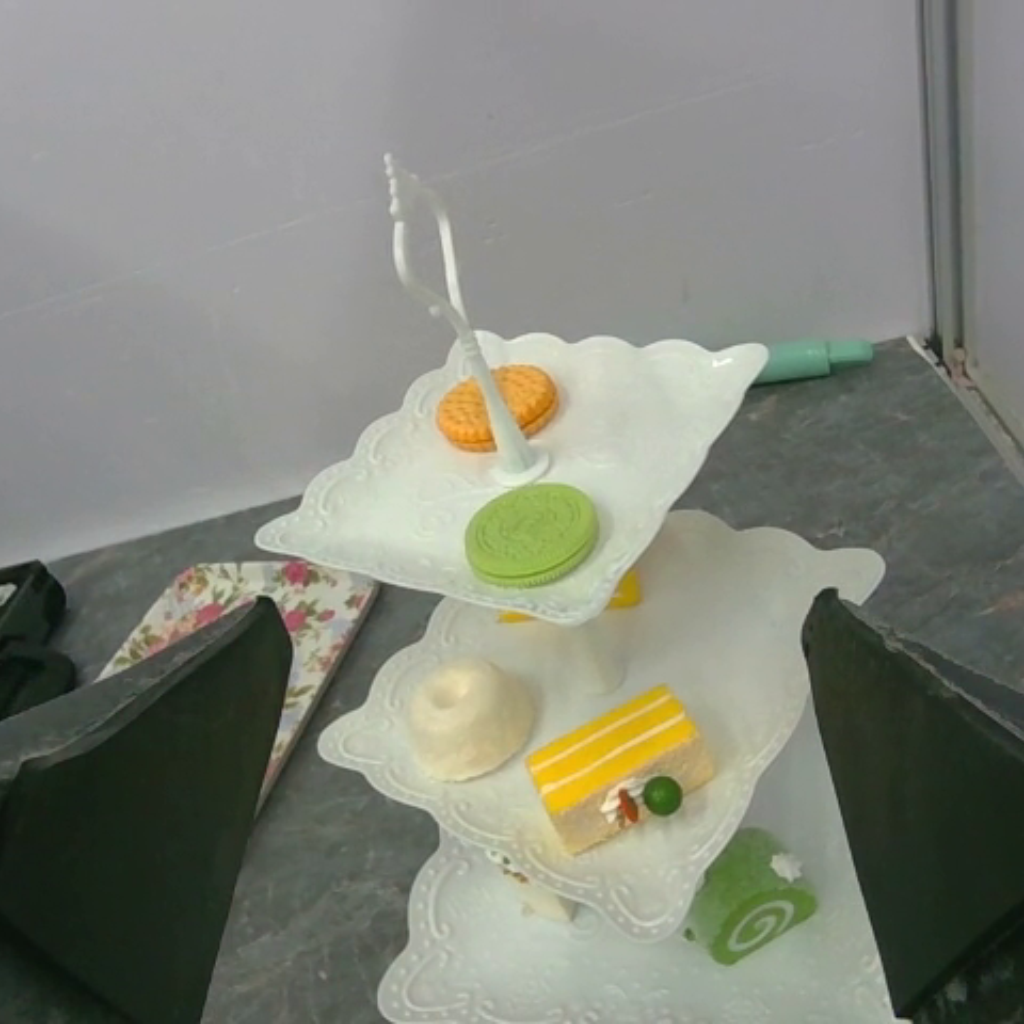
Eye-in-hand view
The camera's distance to the green cookie near <530, 534> comes out to 30.1 cm.
To fit around the white bun near <470, 715>, the fingers should spread 5.5 cm.
Between the green roll near <747, 897> and the orange cookie near <528, 393>, the one that comes first in depth is the orange cookie.
Relative to the camera, the white bun near <470, 715> sits at a depth of 38.6 cm.
Measured from the camera, the stand near <679, 395> is 34.2 cm away.
The yellow cake near <615, 764> appears at a camera distance of 34.5 cm.
